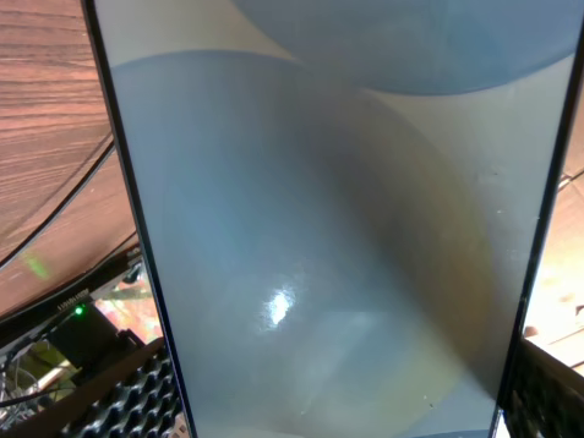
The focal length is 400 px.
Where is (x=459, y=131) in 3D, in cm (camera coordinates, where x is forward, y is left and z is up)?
(6.4, -2.8, 1.5)

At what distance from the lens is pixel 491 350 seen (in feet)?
0.264

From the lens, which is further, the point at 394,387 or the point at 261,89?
the point at 394,387

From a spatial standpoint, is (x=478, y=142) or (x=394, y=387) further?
(x=394, y=387)

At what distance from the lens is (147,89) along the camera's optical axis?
67 millimetres

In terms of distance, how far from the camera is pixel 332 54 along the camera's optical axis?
0.203 ft

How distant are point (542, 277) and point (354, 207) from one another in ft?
3.110

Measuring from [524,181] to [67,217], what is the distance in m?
0.370

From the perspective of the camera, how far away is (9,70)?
0.587ft

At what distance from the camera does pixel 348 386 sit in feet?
0.296

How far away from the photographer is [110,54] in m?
0.066

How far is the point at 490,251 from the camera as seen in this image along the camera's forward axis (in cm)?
7.2

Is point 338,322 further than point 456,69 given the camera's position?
Yes

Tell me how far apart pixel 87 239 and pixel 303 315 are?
41.6cm

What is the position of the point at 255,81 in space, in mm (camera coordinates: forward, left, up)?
(65, 6, 22)

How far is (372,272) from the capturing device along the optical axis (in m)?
0.077

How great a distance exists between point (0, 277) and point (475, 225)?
1.324 feet

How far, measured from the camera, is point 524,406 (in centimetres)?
7.1

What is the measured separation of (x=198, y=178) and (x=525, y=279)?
6.5cm

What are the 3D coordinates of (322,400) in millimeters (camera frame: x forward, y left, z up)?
(93, -7, -43)

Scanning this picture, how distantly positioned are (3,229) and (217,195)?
286 millimetres
